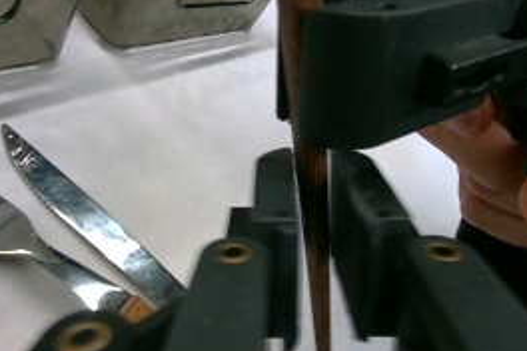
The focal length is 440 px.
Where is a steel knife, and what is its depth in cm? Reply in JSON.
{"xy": [68, 200], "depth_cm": 17.8}
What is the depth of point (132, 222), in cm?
19.1
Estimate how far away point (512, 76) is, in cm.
6.7
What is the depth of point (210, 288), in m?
0.071
